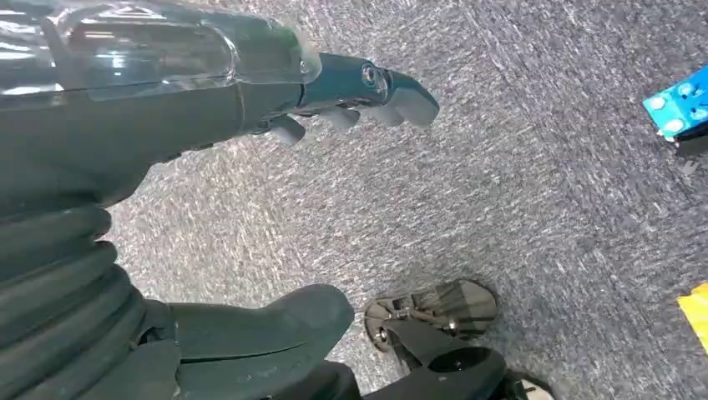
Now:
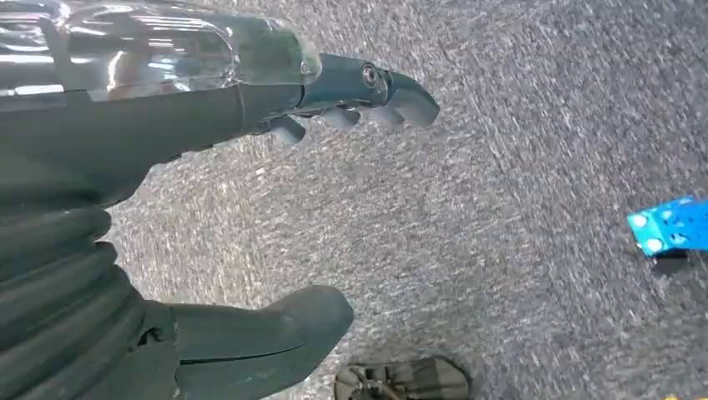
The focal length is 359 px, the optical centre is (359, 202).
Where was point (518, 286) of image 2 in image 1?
[536, 197]
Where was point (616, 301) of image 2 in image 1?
[639, 196]
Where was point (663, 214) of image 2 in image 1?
[681, 89]
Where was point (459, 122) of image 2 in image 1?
[458, 42]
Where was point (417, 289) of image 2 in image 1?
[434, 216]
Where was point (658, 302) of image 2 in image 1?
[684, 190]
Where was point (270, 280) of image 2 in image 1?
[291, 231]
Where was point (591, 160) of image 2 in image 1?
[601, 54]
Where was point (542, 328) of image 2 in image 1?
[564, 235]
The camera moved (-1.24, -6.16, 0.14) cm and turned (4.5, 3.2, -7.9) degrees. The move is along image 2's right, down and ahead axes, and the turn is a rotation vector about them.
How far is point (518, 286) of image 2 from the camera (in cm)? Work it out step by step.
Match in image 1: (536, 197)
Lens distortion: small
Corrected for the turn = (536, 197) rotated by (-4.5, -3.2, 7.9) degrees = (510, 247)
Disparity in y = 247 − 286 = -39 px
Pixels from centre = 247 − 202 = 45 px
Depth = (focal length × move down − pixels from centre × move ahead) / disparity = (359 × (-6.16) − 45 × 0.14) / (-39) = (-2211.44 − 6.3) / (-39) = -2217.74 / (-39) = 56.9 cm
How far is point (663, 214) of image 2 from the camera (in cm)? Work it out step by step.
Match in image 1: (681, 89)
Lens distortion: small
Corrected for the turn = (681, 89) rotated by (-4.5, -3.2, 7.9) degrees = (651, 164)
Disparity in y = 164 − 214 = -50 px
Pixels from centre = 164 − 202 = -38 px
Depth = (focal length × move down − pixels from centre × move ahead) / disparity = (359 × (-6.16) − (-38) × 0.14) / (-50) = (-2211.44 − (-5.32)) / (-50) = -2206.12 / (-50) = 44.1 cm
